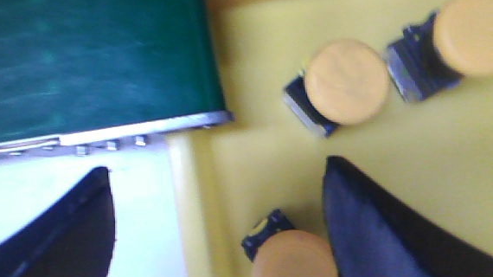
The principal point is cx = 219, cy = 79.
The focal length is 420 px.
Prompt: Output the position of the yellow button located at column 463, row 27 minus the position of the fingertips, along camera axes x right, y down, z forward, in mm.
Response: (112, -56, 81)

